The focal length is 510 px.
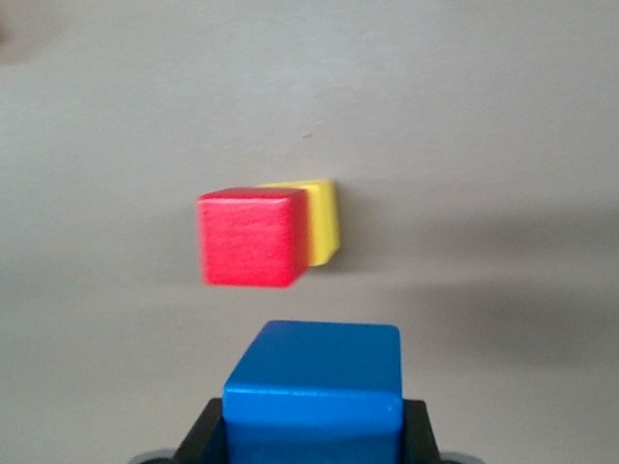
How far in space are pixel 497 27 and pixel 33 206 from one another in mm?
358

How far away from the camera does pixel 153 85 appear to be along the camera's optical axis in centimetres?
36.6

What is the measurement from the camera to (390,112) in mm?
331

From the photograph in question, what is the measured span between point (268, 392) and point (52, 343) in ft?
1.160

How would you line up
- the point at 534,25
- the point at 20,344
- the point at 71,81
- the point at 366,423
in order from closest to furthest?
the point at 366,423 → the point at 534,25 → the point at 71,81 → the point at 20,344

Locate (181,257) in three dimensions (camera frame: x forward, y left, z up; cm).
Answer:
(38.6, 9.4, -1.9)

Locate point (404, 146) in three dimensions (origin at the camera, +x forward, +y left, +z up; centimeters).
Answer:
(33.2, -6.3, 5.6)

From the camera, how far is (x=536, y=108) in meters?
0.309

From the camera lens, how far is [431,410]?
0.361m

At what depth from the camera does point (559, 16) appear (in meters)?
0.296

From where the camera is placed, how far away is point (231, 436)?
140 millimetres

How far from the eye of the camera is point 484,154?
0.321 meters

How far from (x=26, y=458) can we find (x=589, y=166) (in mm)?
505

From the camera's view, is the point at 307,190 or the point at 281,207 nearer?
the point at 281,207

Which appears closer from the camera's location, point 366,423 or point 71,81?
point 366,423

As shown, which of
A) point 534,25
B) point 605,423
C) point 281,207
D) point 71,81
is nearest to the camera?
point 281,207

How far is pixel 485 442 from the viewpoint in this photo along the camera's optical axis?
13.98 inches

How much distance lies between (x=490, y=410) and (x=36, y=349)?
0.362 m

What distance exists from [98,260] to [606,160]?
36.7cm

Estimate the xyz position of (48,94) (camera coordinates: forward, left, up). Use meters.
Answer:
(0.387, 0.189, 0.100)

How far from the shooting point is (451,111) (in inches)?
12.65

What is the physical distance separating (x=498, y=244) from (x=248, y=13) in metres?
0.224

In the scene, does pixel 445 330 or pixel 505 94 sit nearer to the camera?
pixel 505 94
